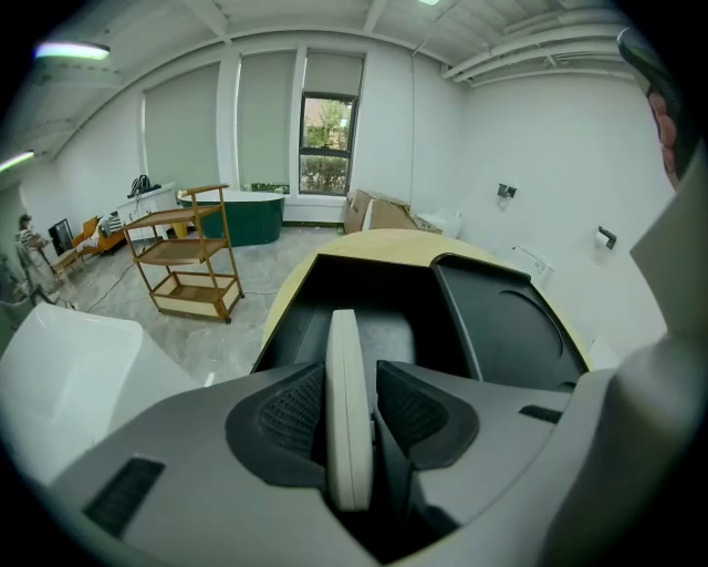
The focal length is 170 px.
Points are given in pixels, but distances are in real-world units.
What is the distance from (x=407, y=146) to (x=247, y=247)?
113.10 inches

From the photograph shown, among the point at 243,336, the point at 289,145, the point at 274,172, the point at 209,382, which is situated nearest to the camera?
the point at 209,382

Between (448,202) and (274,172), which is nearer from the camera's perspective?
(274,172)

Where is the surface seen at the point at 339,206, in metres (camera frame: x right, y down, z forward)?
(-0.219, -1.270, 2.630)

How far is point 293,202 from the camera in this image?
2486mm

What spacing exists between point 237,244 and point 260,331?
1548mm

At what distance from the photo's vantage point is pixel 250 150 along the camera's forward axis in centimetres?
197.7

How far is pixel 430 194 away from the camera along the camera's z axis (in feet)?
8.863

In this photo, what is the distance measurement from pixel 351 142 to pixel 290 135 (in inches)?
37.09

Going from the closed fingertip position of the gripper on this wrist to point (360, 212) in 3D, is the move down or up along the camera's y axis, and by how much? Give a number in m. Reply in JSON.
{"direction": "up", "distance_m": 0.717}

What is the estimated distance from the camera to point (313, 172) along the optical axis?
8.057 ft

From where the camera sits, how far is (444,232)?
6.841 feet

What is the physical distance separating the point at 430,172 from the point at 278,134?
8.465 ft

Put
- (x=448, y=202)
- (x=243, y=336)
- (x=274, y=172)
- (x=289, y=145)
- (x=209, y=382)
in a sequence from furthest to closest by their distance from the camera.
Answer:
(x=448, y=202)
(x=274, y=172)
(x=289, y=145)
(x=243, y=336)
(x=209, y=382)

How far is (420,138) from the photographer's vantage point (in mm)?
2095

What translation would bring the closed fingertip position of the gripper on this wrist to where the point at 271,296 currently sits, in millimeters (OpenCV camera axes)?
(-704, 63, 1250)

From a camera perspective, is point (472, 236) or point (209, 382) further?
point (472, 236)

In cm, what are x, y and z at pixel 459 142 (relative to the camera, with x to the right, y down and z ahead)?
(188.1, -246.5, 210.5)

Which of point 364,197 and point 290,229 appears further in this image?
point 290,229

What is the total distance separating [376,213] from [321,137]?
6.460 feet

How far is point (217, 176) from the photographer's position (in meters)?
2.040

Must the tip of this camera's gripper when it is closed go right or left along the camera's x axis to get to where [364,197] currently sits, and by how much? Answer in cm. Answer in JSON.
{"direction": "right", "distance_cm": 10.3}

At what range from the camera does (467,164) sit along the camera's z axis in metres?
2.079

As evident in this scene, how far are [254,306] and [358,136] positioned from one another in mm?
2675

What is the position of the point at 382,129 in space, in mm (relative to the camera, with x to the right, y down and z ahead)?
(455, -2337, 1985)

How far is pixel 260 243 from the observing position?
6.904 ft

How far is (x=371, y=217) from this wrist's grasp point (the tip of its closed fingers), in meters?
1.429
